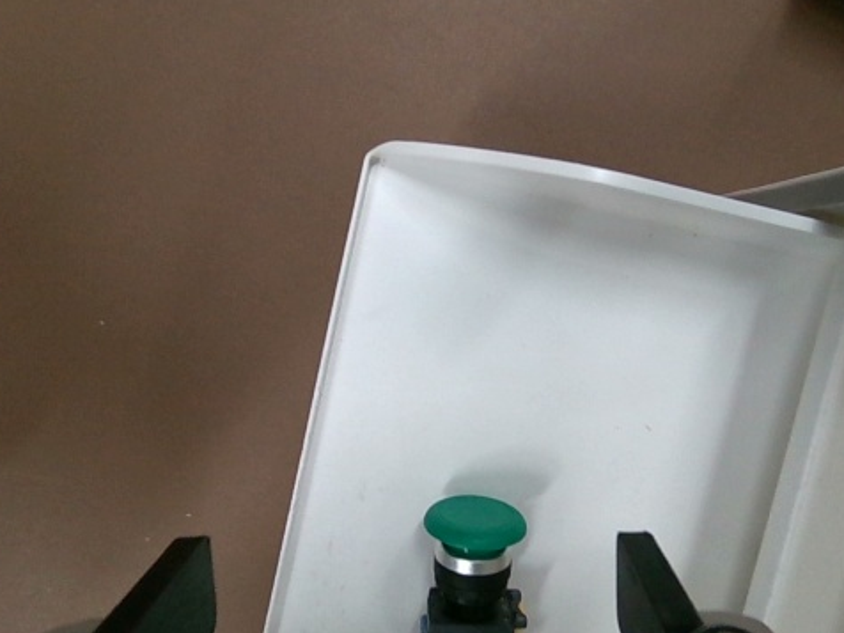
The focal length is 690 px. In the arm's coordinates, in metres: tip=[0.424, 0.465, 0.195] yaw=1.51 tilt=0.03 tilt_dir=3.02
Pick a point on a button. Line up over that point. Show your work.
Button: pixel (472, 623)
Where the gripper would land: (429, 425)
Offset right in the picture ~ 0.016 m
Offset up in the picture ~ -0.066 m
Picture right, in the arm's axes = (cos(yaw), sin(yaw)) = (cos(1.51), sin(1.51)) = (0.061, 0.998)
Picture up, in the arm's axes = (-sin(yaw), cos(yaw)) = (-0.998, 0.061)
Move = offset right * picture right + offset up * picture up = 0.016 * (0.061, 0.998) + (-0.066) * (-0.998, 0.061) = (0.067, 0.012) m
New position = tip + move = (0.424, 0.465) + (0.067, 0.012) = (0.491, 0.477) m
Distance to move = sqrt(0.067**2 + 0.012**2) = 0.068 m
Lined up before the move (within 0.02 m)? 0.068 >= 0.02, so no
